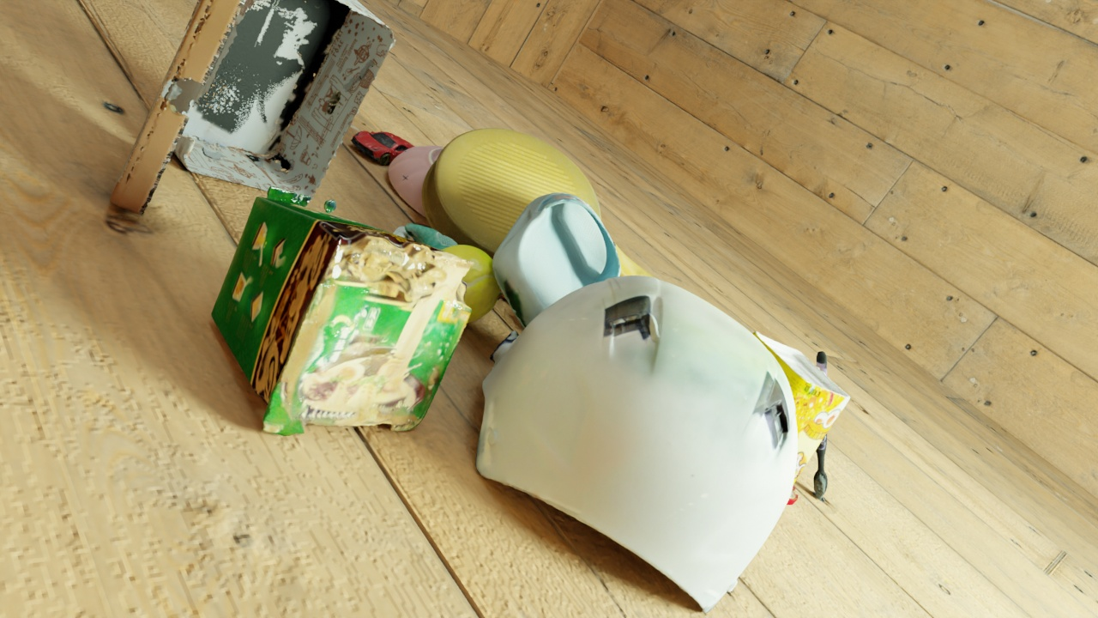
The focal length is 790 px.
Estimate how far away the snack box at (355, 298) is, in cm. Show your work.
Edge pixels: (220, 288), (445, 372)
Actual size across the view ≈ 14.0 cm
Apparent size = √((445 - 220)² + (372 - 288)²) = 240 px
Depth = focal length × actual size / apparent size = 790 × 14.0 / 240 = 46.1 cm
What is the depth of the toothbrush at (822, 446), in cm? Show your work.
Edge pixels: (820, 350), (820, 500)
Actual size across the view ≈ 14.4 cm
Apparent size = 500 - 350 = 150 px
Depth = focal length × actual size / apparent size = 790 × 14.4 / 150 = 75.8 cm
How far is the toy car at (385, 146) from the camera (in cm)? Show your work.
Edge pixels: (351, 141), (413, 146)
Actual size across the view ≈ 7.7 cm
Apparent size = √((413 - 351)² + (146 - 141)²) = 62 px
Depth = focal length × actual size / apparent size = 790 × 7.7 / 62 = 98.1 cm
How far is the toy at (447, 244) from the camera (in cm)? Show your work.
Edge pixels: (400, 227), (500, 296)
Actual size across the view ≈ 11.4 cm
Apparent size = √((500 - 400)² + (296 - 227)²) = 121 px
Depth = focal length × actual size / apparent size = 790 × 11.4 / 121 = 74.4 cm
